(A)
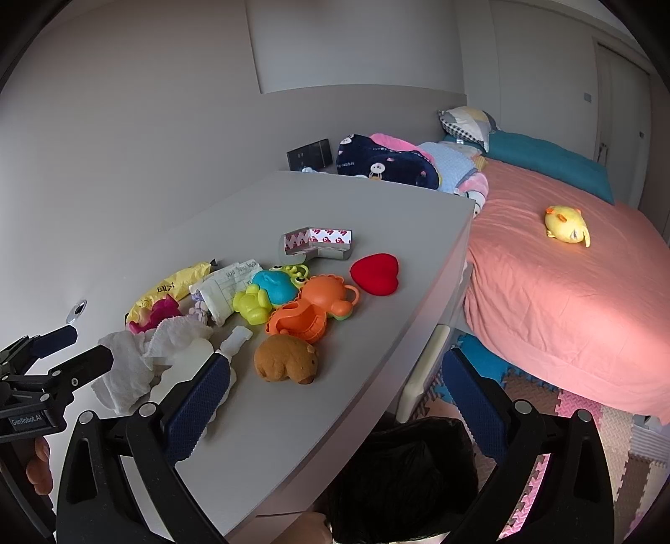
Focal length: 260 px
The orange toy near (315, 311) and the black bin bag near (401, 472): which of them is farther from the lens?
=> black bin bag
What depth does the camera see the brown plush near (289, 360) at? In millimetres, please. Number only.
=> 171
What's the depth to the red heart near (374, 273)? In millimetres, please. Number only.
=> 236
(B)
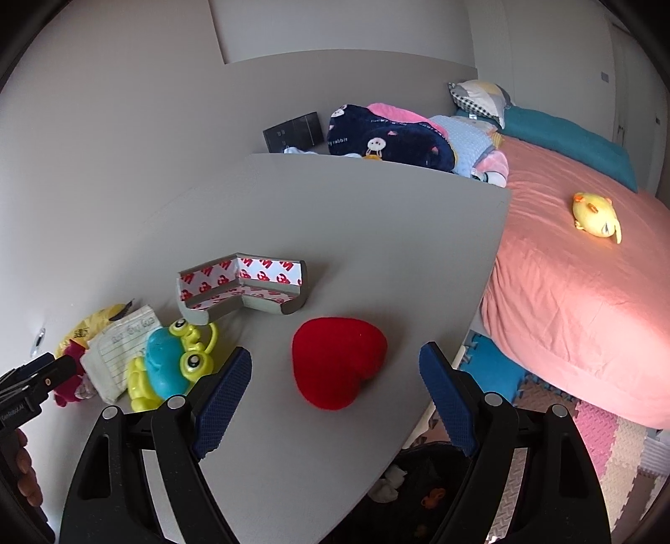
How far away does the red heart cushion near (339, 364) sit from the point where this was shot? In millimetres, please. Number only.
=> 112
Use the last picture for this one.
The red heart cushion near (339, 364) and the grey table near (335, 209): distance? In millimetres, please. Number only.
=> 170
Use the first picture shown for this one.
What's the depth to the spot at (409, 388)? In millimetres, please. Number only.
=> 487
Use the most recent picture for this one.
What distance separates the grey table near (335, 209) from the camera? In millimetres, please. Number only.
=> 244
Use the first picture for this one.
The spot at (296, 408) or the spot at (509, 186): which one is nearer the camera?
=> spot at (296, 408)
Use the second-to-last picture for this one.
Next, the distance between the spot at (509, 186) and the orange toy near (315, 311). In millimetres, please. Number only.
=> 1375
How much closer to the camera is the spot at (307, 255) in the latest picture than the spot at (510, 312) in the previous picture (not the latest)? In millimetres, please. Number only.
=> 505
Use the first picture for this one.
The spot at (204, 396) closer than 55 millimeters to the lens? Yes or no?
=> No
